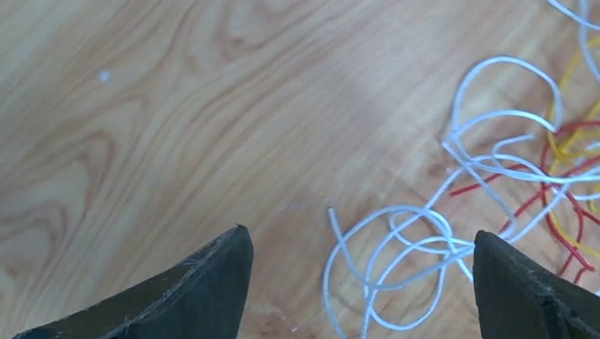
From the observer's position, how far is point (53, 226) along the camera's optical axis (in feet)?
0.612

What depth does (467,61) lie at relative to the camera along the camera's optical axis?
0.203 m

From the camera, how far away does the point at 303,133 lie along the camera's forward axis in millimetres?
196

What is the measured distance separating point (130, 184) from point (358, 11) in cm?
10.4

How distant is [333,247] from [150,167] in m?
0.076

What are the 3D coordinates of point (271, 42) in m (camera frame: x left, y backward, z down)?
(0.010, -0.188, -0.046)

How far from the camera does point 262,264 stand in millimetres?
203

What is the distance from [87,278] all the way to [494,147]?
168 mm

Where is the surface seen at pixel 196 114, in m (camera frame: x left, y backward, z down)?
(0.036, -0.188, -0.019)

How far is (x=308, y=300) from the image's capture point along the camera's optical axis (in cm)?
21.0

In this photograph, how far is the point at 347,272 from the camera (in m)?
0.210

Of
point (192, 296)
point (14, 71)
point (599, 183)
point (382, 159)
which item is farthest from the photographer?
point (599, 183)

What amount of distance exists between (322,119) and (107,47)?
0.253 ft

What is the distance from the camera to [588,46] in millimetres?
211

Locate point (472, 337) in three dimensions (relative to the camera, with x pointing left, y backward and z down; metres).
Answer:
(-0.081, -0.229, 0.079)

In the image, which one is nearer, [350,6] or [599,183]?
[350,6]

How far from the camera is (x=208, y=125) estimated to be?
0.189 meters

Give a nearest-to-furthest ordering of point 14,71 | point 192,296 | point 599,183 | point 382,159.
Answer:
point 192,296, point 14,71, point 382,159, point 599,183

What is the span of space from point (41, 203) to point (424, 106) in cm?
14.4

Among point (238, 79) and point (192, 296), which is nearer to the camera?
point (192, 296)

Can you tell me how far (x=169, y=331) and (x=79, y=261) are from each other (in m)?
0.116

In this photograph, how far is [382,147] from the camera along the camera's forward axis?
0.203 m

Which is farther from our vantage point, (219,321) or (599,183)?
(599,183)
